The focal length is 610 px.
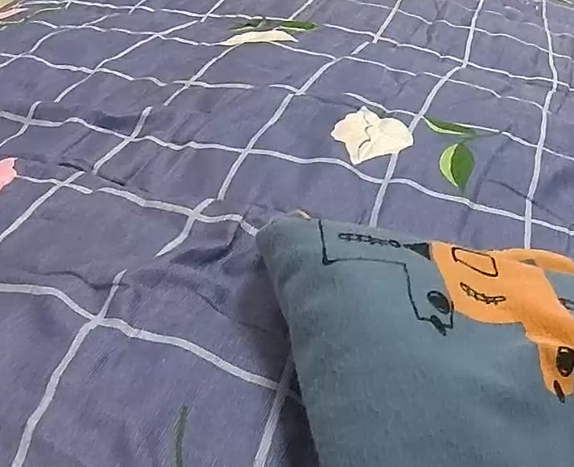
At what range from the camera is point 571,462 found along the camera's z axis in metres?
0.131

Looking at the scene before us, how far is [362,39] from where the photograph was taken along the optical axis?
42.1cm

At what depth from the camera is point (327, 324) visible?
157 mm

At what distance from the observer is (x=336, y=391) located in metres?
0.142

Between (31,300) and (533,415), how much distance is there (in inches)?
6.54

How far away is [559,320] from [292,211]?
12.4cm

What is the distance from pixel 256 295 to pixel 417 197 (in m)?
0.093

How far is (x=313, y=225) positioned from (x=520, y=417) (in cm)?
8.4

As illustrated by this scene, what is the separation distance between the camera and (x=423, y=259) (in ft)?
0.582

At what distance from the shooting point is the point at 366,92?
342 millimetres

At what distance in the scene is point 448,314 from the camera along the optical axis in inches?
6.25

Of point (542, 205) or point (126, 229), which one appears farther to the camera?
point (542, 205)

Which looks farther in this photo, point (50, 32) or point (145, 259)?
point (50, 32)

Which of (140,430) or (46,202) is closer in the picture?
(140,430)

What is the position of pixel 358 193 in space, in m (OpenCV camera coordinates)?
(0.031, -0.018, 0.265)

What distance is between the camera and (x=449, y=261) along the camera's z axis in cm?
18.1

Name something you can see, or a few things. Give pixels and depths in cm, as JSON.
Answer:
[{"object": "pants", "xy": [481, 434], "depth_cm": 13.1}]

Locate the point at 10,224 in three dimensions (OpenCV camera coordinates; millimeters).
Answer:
(-117, -10, 239)
